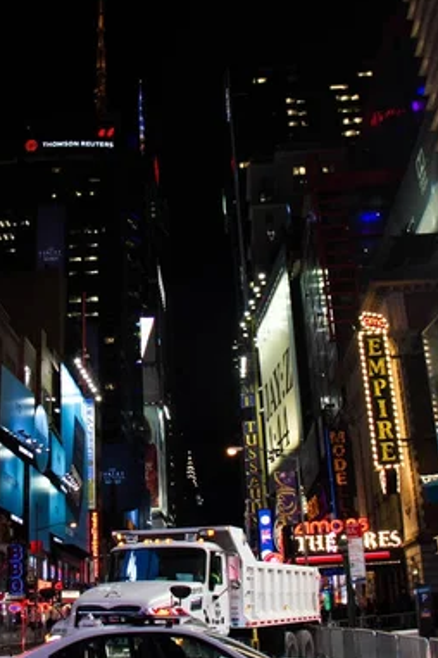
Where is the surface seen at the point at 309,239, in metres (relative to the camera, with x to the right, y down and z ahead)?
(7.92, -7.88, 75.04)

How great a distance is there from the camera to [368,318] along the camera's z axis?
4483 centimetres

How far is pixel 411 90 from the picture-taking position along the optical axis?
7704 centimetres

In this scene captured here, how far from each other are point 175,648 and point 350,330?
52921 mm

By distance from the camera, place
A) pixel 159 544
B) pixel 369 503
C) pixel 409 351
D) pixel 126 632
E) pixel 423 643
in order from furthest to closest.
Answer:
pixel 369 503
pixel 409 351
pixel 159 544
pixel 423 643
pixel 126 632

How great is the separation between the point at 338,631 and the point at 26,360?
50626mm

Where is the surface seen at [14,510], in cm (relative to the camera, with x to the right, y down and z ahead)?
(-1408, 1248, 5790)

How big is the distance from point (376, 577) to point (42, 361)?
3385 centimetres

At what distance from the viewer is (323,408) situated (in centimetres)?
6746

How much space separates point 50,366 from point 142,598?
207 ft

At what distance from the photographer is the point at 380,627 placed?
119ft

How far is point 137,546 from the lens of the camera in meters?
17.0

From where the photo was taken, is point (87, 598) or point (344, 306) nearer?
point (87, 598)

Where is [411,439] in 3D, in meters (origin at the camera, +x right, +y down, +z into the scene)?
(9.31, 5.36, 41.76)

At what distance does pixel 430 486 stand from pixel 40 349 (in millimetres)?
45996

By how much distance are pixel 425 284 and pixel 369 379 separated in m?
5.87

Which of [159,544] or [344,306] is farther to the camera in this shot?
[344,306]

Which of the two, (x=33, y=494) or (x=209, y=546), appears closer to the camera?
(x=209, y=546)

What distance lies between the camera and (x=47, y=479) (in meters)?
71.7

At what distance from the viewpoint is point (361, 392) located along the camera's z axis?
2067 inches

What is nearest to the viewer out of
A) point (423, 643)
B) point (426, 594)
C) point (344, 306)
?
point (423, 643)

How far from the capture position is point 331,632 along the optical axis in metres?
20.8

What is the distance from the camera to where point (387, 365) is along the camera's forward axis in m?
43.5
